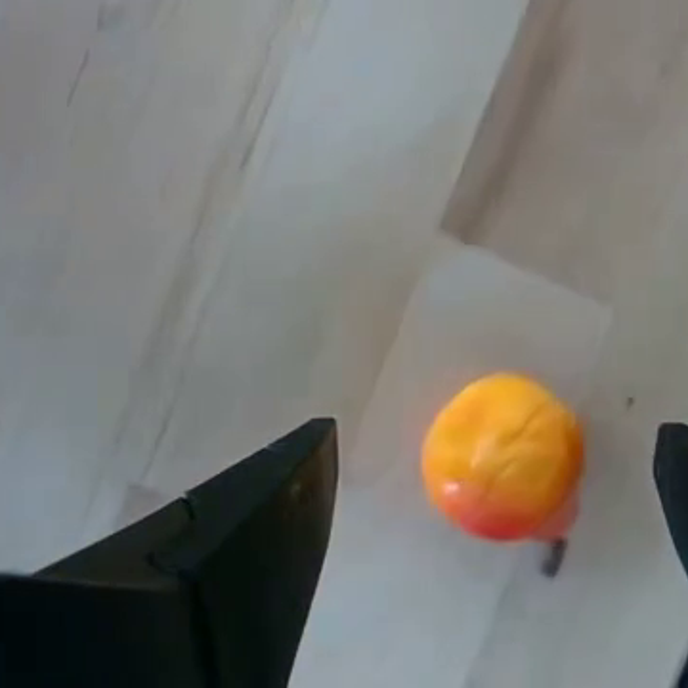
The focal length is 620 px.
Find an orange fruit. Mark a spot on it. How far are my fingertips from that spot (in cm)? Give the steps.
Where the fingertips would meet: pixel (495, 457), depth ≈ 11.0 cm
Orange fruit: pixel (503, 438), depth ≈ 11.4 cm
Ahead = object depth - fingertip depth = 11.4 - 11.0 = 0.4 cm
Right of the fingertips ≈ 0.2 cm
Down from the fingertips ≈ -0.3 cm
Distance = sqrt(ahead^2 + right^2 + down^2) = sqrt(0.4^2 + 0.2^2 + (-0.3)^2) = 0.5 cm
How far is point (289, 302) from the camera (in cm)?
12.5
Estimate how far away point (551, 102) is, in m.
0.131
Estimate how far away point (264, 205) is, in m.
0.122
